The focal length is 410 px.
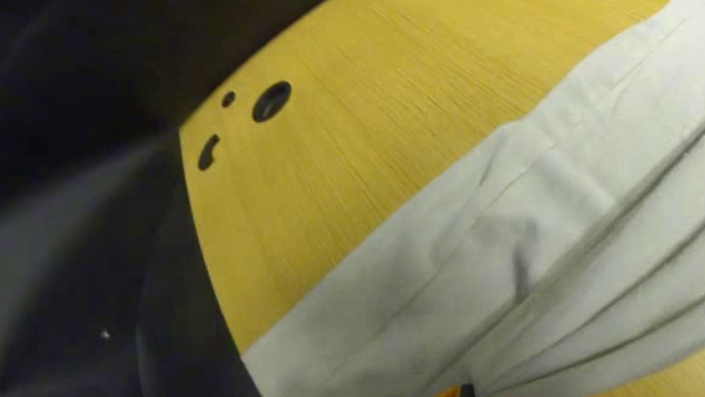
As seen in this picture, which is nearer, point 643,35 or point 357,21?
point 643,35

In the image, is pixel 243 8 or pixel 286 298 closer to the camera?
pixel 286 298

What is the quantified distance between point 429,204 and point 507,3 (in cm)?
24.1

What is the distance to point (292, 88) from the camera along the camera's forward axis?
40.7cm

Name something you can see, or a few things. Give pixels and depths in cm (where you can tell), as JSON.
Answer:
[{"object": "white trousers", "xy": [658, 181]}, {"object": "wooden table", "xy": [435, 44], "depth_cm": 32.7}]

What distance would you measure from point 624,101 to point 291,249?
0.851 feet

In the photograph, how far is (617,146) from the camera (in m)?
0.193

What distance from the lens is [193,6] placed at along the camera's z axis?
37.5 centimetres

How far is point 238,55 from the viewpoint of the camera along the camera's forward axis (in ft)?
1.557

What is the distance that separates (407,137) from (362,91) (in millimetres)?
85

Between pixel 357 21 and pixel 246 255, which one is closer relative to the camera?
pixel 246 255

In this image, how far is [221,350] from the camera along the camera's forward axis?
0.521 metres

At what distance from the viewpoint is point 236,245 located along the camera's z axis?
329 millimetres

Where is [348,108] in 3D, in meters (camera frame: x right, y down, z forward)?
(-0.006, -0.087, 0.338)

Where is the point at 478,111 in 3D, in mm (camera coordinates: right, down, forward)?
(86, -71, 264)

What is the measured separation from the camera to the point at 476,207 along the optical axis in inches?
8.79

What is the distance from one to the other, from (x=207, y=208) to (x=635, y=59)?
0.399m

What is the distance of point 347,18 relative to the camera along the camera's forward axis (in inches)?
17.19
